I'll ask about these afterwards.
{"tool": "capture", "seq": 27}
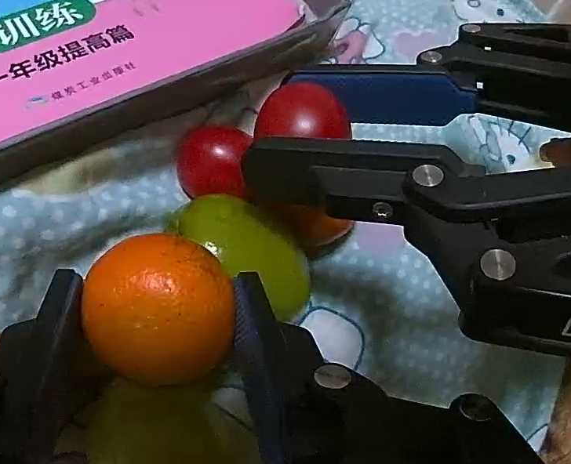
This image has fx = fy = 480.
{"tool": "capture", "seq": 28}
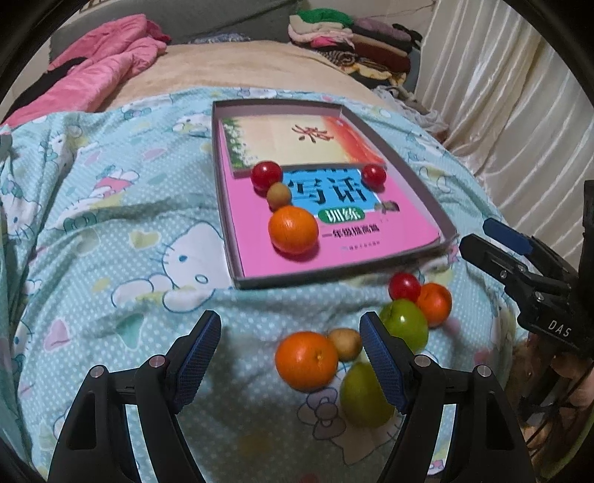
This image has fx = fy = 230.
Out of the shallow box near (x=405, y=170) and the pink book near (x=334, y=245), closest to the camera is the pink book.
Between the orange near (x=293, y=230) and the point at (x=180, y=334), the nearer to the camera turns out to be the point at (x=180, y=334).
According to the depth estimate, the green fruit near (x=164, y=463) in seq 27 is 108 millimeters from the camera.
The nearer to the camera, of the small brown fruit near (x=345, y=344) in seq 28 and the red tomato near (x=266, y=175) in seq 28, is the small brown fruit.
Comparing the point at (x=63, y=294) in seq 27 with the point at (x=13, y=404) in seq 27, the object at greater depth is the point at (x=63, y=294) in seq 27.
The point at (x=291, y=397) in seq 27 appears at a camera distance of 83 millimeters.
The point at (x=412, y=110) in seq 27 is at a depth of 142 millimeters.
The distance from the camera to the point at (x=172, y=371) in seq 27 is 109 millimeters.
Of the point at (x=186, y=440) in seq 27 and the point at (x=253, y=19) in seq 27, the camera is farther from the point at (x=253, y=19) in seq 27.
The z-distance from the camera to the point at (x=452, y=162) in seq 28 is 378 millimeters.
